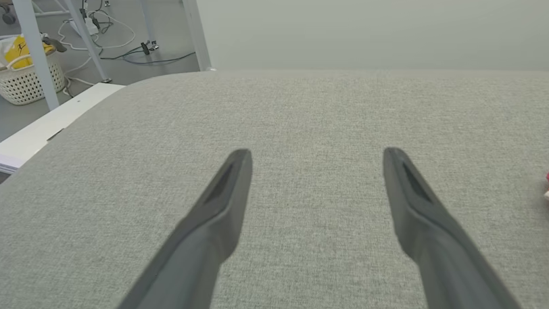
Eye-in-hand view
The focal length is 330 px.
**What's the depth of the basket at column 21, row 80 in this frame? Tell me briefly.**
I'd estimate 1.270 m.

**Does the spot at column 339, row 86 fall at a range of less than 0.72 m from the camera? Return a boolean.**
true

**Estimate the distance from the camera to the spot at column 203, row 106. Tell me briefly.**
0.374 m, roughly.

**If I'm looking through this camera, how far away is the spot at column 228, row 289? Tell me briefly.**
Roughly 0.203 m from the viewpoint.

